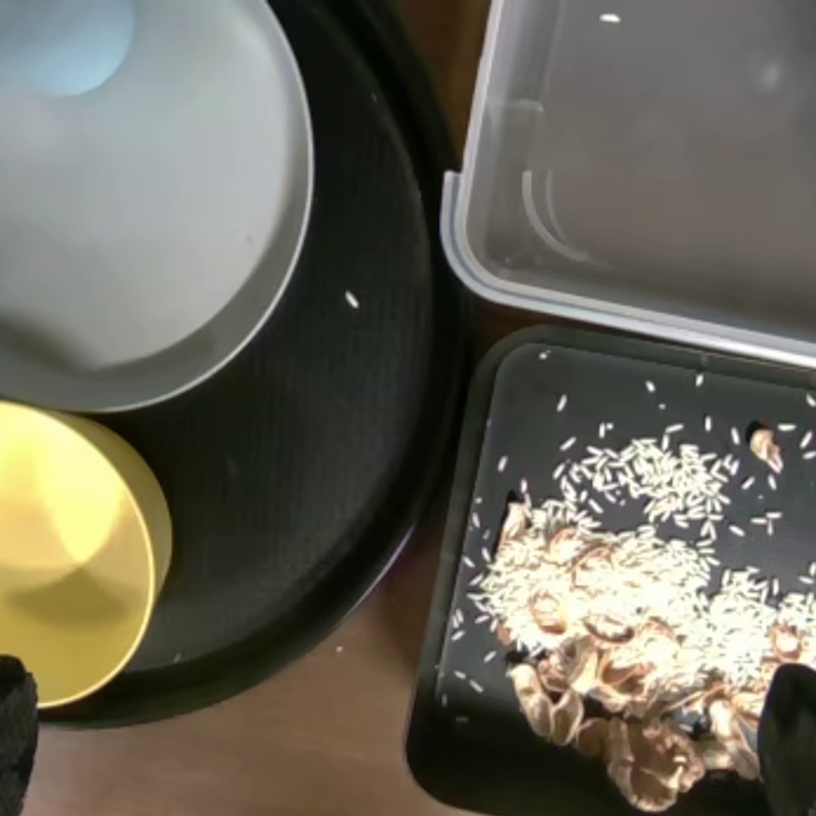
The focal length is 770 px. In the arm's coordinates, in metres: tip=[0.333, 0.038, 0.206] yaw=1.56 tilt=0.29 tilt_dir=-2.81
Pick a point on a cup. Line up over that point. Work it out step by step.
Cup: pixel (48, 45)
Where the gripper would land: (447, 429)
Offset right in the picture ≈ -0.128 m
Offset up in the picture ≈ 0.130 m
Picture right, in the arm's axes = (cos(yaw), sin(yaw)) = (cos(1.56), sin(1.56)) = (0.011, 1.000)
Picture up, in the arm's axes = (-sin(yaw), cos(yaw)) = (-1.000, 0.011)
Move = offset right · picture right + offset up · picture up = -0.128 · (0.011, 1.000) + 0.130 · (-1.000, 0.011) = (-0.131, -0.127) m
Target = tip + move = (0.333, 0.038) + (-0.131, -0.127) = (0.202, -0.089) m
Distance to move = √((-0.131)² + (-0.127)²) = 0.182 m
Lined up before moving (within 0.02 m)? 0.182 ≥ 0.02, so no
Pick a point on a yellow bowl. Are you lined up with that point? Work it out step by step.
Yellow bowl: pixel (10, 516)
Where the gripper would land: (447, 429)
Offset right in the picture ≈ -0.191 m
Offset up in the picture ≈ -0.045 m
Picture right, in the arm's axes = (cos(yaw), sin(yaw)) = (cos(1.56), sin(1.56)) = (0.011, 1.000)
Picture up, in the arm's axes = (-sin(yaw), cos(yaw)) = (-1.000, 0.011)
Move = offset right · picture right + offset up · picture up = -0.191 · (0.011, 1.000) + (-0.045) · (-1.000, 0.011) = (0.043, -0.191) m
Target = tip + move = (0.333, 0.038) + (0.043, -0.191) = (0.376, -0.153) m
Distance to move = √(0.043² + (-0.191)²) = 0.196 m
Lined up (within 0.02 m)? 0.196 ≥ 0.02, so no
